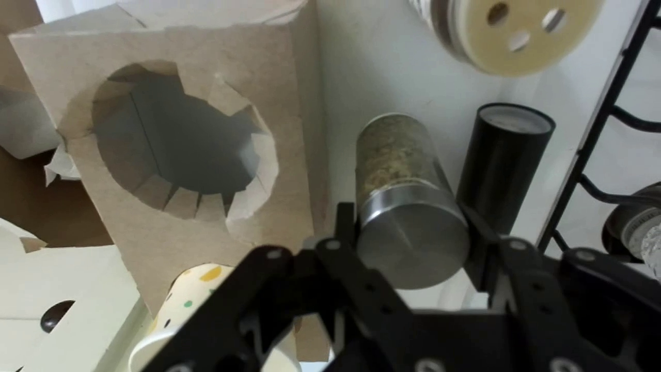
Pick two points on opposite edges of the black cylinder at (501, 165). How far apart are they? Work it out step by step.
Physical span: about 4.0 cm
Endpoints: (467, 150), (532, 178)
Span in pixels = sqrt((532 - 467)^2 + (178 - 150)^2) = 71 px
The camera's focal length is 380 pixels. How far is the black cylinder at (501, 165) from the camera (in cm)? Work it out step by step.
Depth = focal length * physical span / span in pixels = 380 * 4.0 / 71 = 21.4 cm
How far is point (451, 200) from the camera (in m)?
0.149
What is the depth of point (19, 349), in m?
0.602
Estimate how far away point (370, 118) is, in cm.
23.5
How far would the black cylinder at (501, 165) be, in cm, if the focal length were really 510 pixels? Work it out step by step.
Depth = focal length * physical span / span in pixels = 510 * 4.0 / 71 = 28.7 cm
